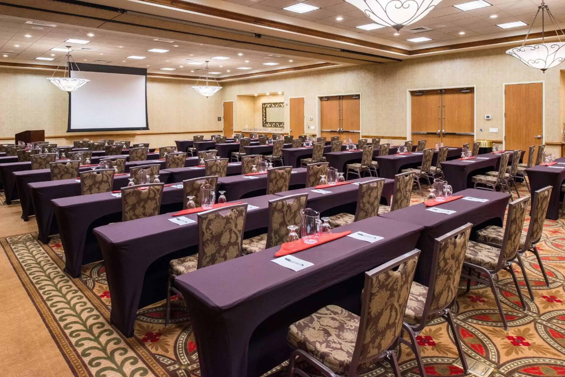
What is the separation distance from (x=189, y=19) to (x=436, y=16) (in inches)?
205

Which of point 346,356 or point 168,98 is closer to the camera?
point 346,356

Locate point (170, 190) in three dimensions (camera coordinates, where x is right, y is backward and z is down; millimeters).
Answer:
(-1262, -4695, 20)

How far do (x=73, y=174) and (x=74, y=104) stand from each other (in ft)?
38.2

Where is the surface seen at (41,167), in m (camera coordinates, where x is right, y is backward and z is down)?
(-4.41, -7.62, -0.39)

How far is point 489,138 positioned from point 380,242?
10762mm

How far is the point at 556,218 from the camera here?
20.7ft

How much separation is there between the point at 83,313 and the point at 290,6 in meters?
6.91

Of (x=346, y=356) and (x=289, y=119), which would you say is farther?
(x=289, y=119)

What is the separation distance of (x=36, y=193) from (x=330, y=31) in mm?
7685

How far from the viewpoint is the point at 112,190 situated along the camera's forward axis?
5.51 meters

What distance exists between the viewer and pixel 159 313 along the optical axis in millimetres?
3420

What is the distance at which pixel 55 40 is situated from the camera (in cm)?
1129

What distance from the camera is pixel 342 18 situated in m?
9.17

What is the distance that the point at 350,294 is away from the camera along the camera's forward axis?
3.00m

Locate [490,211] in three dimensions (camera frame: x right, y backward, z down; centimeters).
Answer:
(191, -383, 21)

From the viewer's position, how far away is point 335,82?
52.2ft

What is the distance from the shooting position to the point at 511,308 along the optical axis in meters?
3.45

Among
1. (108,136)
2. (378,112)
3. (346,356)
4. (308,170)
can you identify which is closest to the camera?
(346,356)

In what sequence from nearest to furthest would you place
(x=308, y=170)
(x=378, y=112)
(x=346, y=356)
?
(x=346, y=356) → (x=308, y=170) → (x=378, y=112)

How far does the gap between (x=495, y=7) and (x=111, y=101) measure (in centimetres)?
1425

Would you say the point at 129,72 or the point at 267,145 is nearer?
the point at 267,145

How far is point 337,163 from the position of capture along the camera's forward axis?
9234mm
